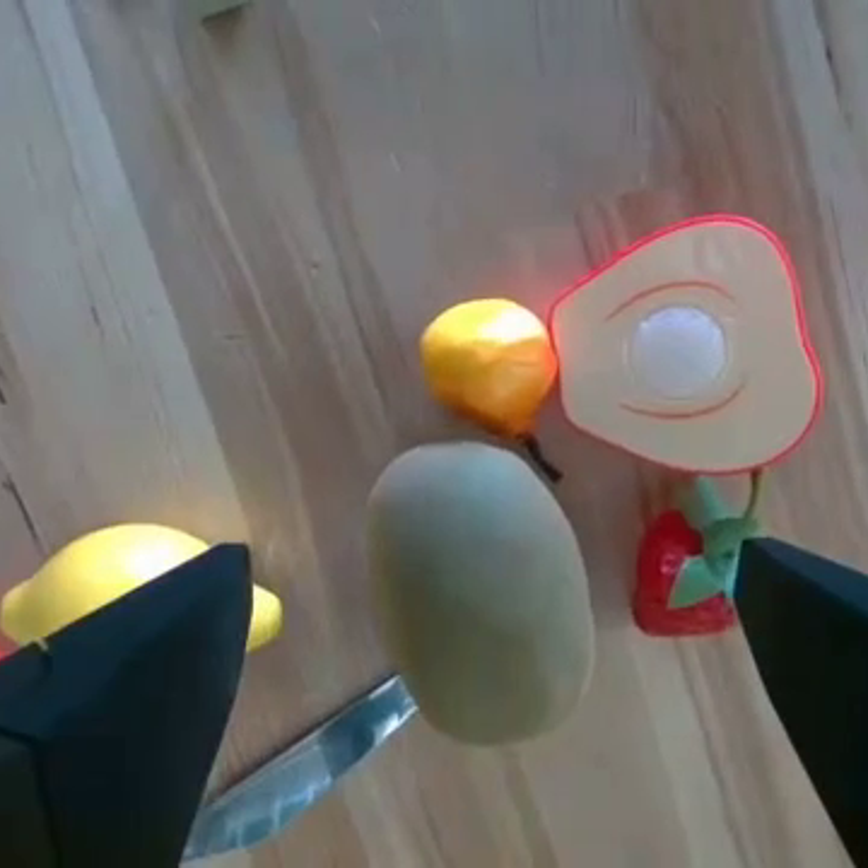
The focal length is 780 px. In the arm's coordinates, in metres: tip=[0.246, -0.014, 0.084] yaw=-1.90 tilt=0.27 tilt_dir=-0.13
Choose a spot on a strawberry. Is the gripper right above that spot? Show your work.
Strawberry: pixel (681, 579)
Spot straight below the gripper: (500, 497)
Offset right in the picture ≈ 0.042 m
Offset up in the picture ≈ -0.022 m
Picture right, in the arm's axes = (cos(yaw), sin(yaw)) = (cos(-1.90), sin(-1.90)) = (-0.323, -0.946)
Picture up, in the arm's axes = (-sin(yaw), cos(yaw)) = (0.946, -0.323)
Move = offset right * picture right + offset up * picture up = 0.042 * (-0.323, -0.946) + (-0.022) * (0.946, -0.323) = (-0.034, -0.033) m
New position = tip + move = (0.246, -0.014) + (-0.034, -0.033) = (0.212, -0.047) m
Length of the move = sqrt((-0.034)^2 + (-0.033)^2) = 0.047 m
Lined up (within 0.02 m)? 0.047 >= 0.02, so no
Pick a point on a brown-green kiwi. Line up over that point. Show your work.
Brown-green kiwi: pixel (483, 601)
Spot straight below the gripper: (500, 497)
Offset right in the picture ≈ -0.003 m
Offset up in the picture ≈ -0.021 m
Picture right, in the arm's axes = (cos(yaw), sin(yaw)) = (cos(-1.90), sin(-1.90)) = (-0.323, -0.946)
Picture up, in the arm's axes = (-sin(yaw), cos(yaw)) = (0.946, -0.323)
Move = offset right * picture right + offset up * picture up = -0.003 * (-0.323, -0.946) + (-0.021) * (0.946, -0.323) = (-0.019, 0.010) m
New position = tip + move = (0.246, -0.014) + (-0.019, 0.010) = (0.227, -0.004) m
Length of the move = sqrt((-0.019)^2 + 0.010^2) = 0.021 m
Already lined up (within 0.02 m)? 0.021 >= 0.02, so no
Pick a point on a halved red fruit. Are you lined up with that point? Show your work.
Halved red fruit: pixel (693, 350)
Spot straight below the gripper: (500, 497)
Offset right in the picture ≈ 0.042 m
Offset up in the picture ≈ 0.030 m
Picture right, in the arm's axes = (cos(yaw), sin(yaw)) = (cos(-1.90), sin(-1.90)) = (-0.323, -0.946)
Picture up, in the arm's axes = (-sin(yaw), cos(yaw)) = (0.946, -0.323)
Move = offset right * picture right + offset up * picture up = 0.042 * (-0.323, -0.946) + 0.030 * (0.946, -0.323) = (0.015, -0.049) m
New position = tip + move = (0.246, -0.014) + (0.015, -0.049) = (0.261, -0.063) m
Length of the move = sqrt(0.015^2 + (-0.049)^2) = 0.051 m
Lined up (within 0.02 m)? 0.051 >= 0.02, so no
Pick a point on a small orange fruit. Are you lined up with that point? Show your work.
Small orange fruit: pixel (485, 358)
Spot straight below the gripper: (500, 497)
Offset right in the picture ≈ -0.002 m
Offset up in the picture ≈ 0.029 m
Picture right, in the arm's axes = (cos(yaw), sin(yaw)) = (cos(-1.90), sin(-1.90)) = (-0.323, -0.946)
Picture up, in the arm's axes = (-sin(yaw), cos(yaw)) = (0.946, -0.323)
Move = offset right * picture right + offset up * picture up = -0.002 * (-0.323, -0.946) + 0.029 * (0.946, -0.323) = (0.028, -0.007) m
New position = tip + move = (0.246, -0.014) + (0.028, -0.007) = (0.274, -0.021) m
Length of the move = sqrt(0.028^2 + (-0.007)^2) = 0.029 m
Lined up (within 0.02 m)? 0.029 >= 0.02, so no
